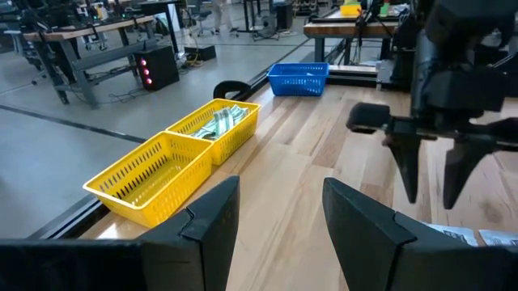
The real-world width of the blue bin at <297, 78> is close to 14.2 centimetres.
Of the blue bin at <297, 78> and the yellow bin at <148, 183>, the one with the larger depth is the blue bin.
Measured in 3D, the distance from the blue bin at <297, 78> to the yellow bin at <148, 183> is 43.0 centimetres.
